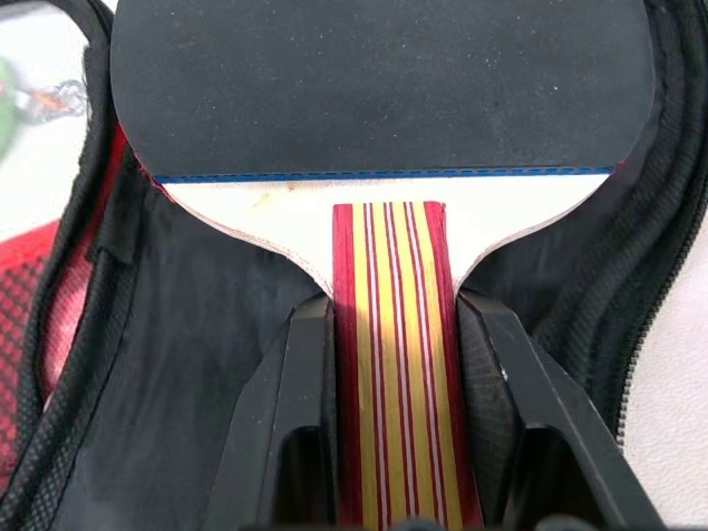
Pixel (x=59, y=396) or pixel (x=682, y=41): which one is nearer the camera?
pixel (x=59, y=396)

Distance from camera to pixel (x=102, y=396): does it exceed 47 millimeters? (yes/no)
yes

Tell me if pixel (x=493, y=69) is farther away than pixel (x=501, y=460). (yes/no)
yes

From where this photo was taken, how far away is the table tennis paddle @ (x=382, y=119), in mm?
109 millimeters

